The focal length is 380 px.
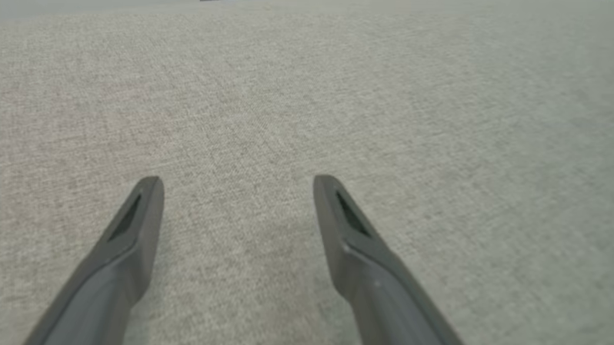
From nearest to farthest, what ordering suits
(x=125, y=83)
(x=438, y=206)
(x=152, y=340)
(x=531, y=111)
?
(x=152, y=340)
(x=438, y=206)
(x=125, y=83)
(x=531, y=111)

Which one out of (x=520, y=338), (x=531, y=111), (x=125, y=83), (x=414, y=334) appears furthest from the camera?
(x=531, y=111)

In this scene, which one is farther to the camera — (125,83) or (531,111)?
(531,111)

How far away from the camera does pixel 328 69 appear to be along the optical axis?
7.67 inches

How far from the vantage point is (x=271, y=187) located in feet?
0.42

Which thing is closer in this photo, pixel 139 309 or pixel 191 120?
pixel 139 309

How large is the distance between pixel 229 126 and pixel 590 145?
158mm

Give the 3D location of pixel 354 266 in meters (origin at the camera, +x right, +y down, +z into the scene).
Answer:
(0.009, 0.019, 0.080)

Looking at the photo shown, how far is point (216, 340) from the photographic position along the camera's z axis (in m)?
0.09

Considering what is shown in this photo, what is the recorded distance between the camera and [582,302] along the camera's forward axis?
0.12 meters

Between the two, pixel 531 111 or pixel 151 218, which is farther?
pixel 531 111

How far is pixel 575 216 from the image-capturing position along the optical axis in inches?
5.72

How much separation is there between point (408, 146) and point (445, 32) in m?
0.14

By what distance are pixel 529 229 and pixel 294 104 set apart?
0.319 ft

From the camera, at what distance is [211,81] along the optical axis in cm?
17.0

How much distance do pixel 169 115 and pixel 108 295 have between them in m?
0.10

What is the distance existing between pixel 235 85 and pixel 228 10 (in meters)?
0.10

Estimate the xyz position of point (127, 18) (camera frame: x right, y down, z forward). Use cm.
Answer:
(-11.4, -9.9, 22.2)

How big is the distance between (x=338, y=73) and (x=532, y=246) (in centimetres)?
11.2

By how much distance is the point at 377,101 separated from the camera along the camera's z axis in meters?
0.18

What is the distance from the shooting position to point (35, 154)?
0.12 metres

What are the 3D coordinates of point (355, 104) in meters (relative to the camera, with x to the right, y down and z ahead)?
(0.021, -0.030, 0.173)

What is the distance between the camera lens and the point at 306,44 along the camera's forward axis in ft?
0.70
